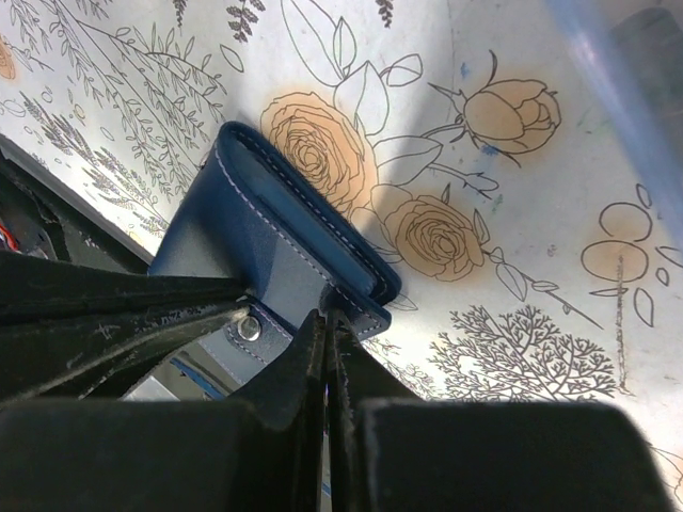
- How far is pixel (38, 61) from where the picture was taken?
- 18.6 centimetres
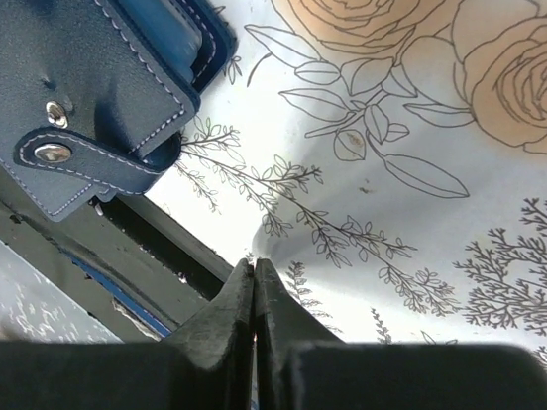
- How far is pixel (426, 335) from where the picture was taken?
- 13.5 centimetres
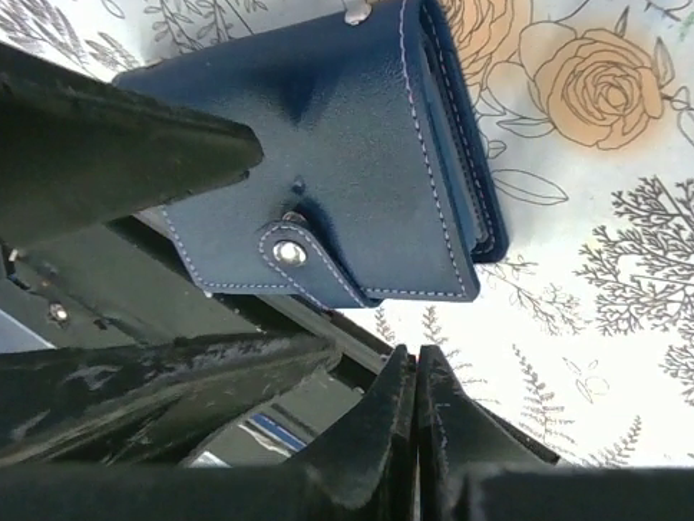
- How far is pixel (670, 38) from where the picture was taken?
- 11.9 centimetres
